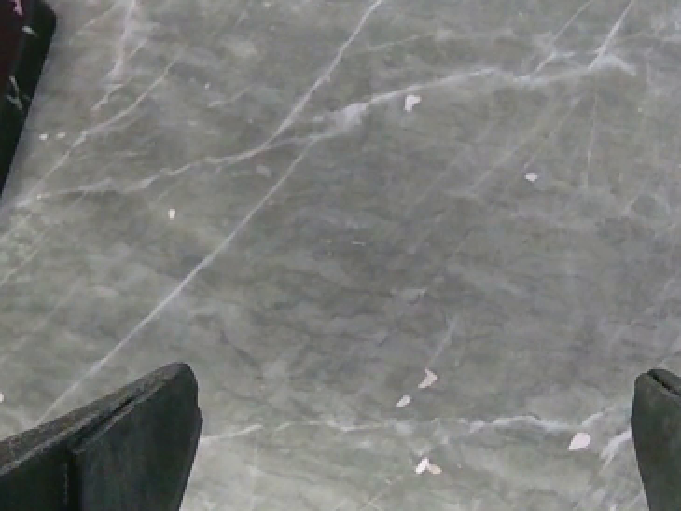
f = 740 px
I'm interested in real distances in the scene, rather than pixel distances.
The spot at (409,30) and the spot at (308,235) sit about 0.126 metres from each other.
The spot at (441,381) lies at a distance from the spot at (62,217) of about 0.226 metres.
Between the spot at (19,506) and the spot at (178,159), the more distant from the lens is the spot at (178,159).
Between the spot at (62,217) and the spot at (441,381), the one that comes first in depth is the spot at (441,381).
